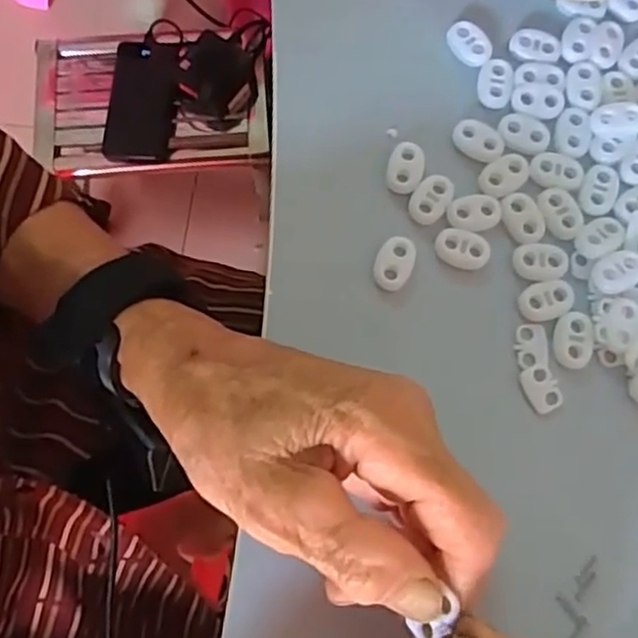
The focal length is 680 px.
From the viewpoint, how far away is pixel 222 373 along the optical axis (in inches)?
8.39

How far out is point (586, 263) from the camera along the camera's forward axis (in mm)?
269

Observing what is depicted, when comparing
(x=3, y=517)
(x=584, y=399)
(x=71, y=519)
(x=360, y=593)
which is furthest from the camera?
(x=71, y=519)

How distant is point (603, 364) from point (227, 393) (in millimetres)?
149

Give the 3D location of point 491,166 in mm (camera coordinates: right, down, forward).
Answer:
(71, -63, 274)

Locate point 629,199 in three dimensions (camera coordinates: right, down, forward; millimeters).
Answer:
(127, -49, 271)

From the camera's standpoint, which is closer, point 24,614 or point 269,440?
point 269,440

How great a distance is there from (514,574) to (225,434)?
125 millimetres

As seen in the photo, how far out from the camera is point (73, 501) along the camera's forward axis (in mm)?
342

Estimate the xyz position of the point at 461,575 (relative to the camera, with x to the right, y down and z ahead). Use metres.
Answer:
(0.041, 0.073, 0.200)

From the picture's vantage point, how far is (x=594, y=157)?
0.274 metres

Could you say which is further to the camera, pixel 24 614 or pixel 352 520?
pixel 24 614

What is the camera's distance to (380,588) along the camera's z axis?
0.641ft

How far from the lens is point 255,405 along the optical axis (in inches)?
8.10

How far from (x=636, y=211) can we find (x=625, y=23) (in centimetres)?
8.7

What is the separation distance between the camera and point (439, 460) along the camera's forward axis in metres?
0.199

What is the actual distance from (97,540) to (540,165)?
293 millimetres

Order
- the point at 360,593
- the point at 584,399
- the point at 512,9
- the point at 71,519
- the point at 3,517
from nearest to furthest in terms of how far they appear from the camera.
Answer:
the point at 360,593 → the point at 584,399 → the point at 512,9 → the point at 3,517 → the point at 71,519

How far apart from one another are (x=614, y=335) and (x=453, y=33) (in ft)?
0.465

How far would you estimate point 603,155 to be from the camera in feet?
0.896

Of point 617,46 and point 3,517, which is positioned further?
point 3,517

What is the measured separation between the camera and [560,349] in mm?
263

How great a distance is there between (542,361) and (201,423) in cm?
13.4
